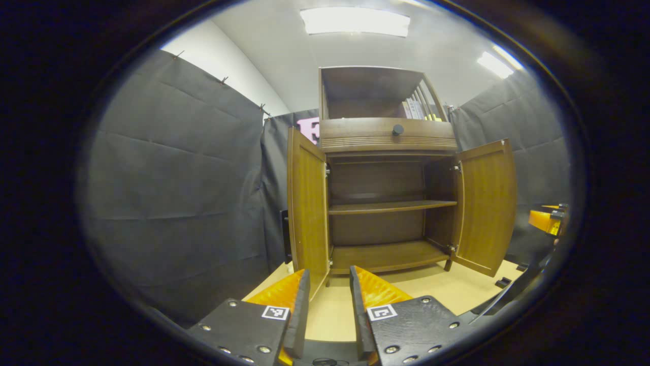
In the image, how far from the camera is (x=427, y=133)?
0.503m

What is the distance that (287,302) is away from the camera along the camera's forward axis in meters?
0.086

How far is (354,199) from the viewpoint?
798mm

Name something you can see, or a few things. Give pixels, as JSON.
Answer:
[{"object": "light wooden floor", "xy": [431, 290]}, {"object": "brown wooden shoe cabinet", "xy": [388, 134]}]

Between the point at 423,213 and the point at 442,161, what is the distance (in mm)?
359

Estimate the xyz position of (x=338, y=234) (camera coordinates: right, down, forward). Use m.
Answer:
(0.079, 0.295, 0.833)

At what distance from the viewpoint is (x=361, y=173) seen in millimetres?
803

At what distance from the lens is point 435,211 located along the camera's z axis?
26.23 inches

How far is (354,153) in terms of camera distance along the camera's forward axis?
0.554m

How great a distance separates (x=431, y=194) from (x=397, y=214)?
222 mm

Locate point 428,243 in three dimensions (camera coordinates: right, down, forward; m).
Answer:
(0.569, 0.356, 0.699)

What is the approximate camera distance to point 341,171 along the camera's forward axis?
0.813 meters

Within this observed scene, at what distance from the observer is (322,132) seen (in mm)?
556
